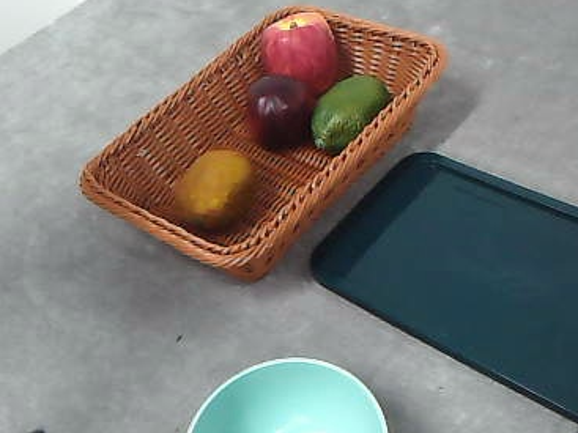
For the yellowish fruit at pixel (214,188), the width is 64 mm.
When the red apple at pixel (301,51) and the black rectangular tray at pixel (522,284) are compared by distance to the camera, the closer is the black rectangular tray.
The true length of the green fruit at pixel (350,111), not its pixel size, is 75 mm.
The direct distance between the yellowish fruit at pixel (214,188) and the dark purple fruit at pixel (277,107) works out to 94 mm.
